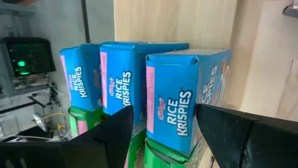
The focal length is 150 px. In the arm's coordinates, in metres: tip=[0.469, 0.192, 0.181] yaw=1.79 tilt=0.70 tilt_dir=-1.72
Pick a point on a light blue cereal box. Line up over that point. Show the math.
Light blue cereal box: at (186, 103)
Spot straight below the gripper: (165, 111)
Gap right in the image ≈ 0.016 m
Gap up in the image ≈ 0.008 m
Image right, in the arm's axes = (cos(yaw), sin(yaw)) = (cos(1.79), sin(1.79)) = (-0.217, 0.976)
Image up, in the arm's axes = (-sin(yaw), cos(yaw)) = (-0.976, -0.217)
Move = gap right × image right + gap up × image up = 0.016 × (-0.217, 0.976) + 0.008 × (-0.976, -0.217) = (-0.011, 0.014) m
Goal = tip + move = (0.469, 0.192) + (-0.011, 0.014) = (0.458, 0.206) m
Distance to move = √((-0.011)² + 0.014²) = 0.018 m
Already lined up (within 0.02 m)? 0.018 < 0.02, so yes
